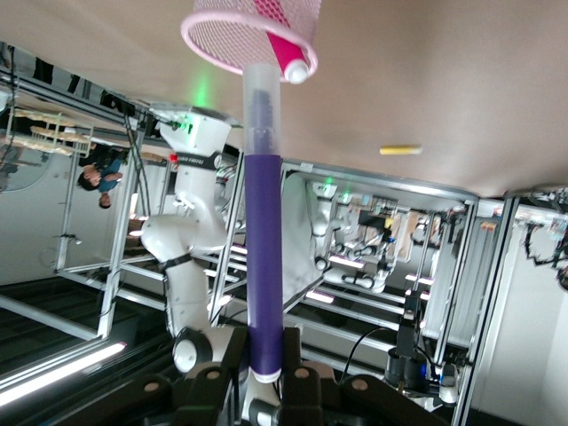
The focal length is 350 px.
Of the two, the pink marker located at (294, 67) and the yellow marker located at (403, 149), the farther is the yellow marker.
